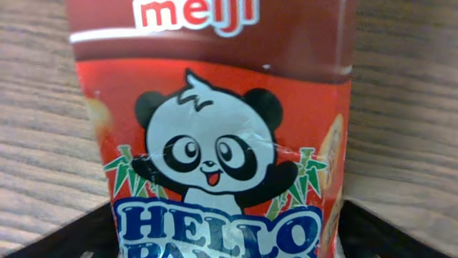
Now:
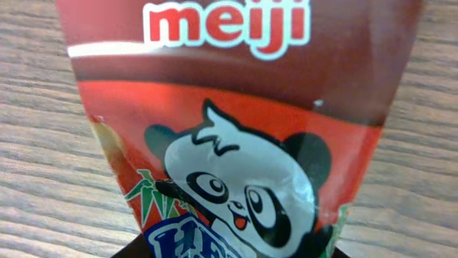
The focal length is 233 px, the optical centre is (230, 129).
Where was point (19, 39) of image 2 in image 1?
[55, 43]
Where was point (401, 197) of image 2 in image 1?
[433, 220]
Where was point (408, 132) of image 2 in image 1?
[446, 157]
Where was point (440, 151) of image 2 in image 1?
out of view
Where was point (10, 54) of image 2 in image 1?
[44, 58]
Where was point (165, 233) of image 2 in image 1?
on the gripper
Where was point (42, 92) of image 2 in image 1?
[73, 99]
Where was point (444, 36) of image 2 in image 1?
out of view
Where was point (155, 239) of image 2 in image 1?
on the gripper
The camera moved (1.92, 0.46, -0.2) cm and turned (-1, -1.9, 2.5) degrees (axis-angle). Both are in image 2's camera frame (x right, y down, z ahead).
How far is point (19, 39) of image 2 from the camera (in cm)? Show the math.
In image 1: (55, 43)
Lens distortion: small
Without the rotation = (55, 43) rotated by (1, 1.9, -2.5) degrees = (62, 48)
Parallax in x = 62 − 19 = 43 px
Pixels from centre = 62 − 230 = -168 px
Depth = (focal length × move right − pixels from centre × move ahead) / parallax = (233 × 1.92 − (-168) × (-0.2)) / 43 = (447.36 − 33.6) / 43 = 413.76 / 43 = 9.6 cm
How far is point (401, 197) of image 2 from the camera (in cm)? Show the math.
In image 1: (433, 220)
Lens distortion: small
Without the rotation = (433, 220) rotated by (1, 1.9, -2.5) degrees = (449, 209)
Parallax in x = 449 − 401 = 48 px
Pixels from centre = 449 − 230 = 219 px
Depth = (focal length × move right − pixels from centre × move ahead) / parallax = (233 × 1.92 − 219 × (-0.2)) / 48 = (447.36 − (-43.8)) / 48 = 491.16 / 48 = 10.2 cm
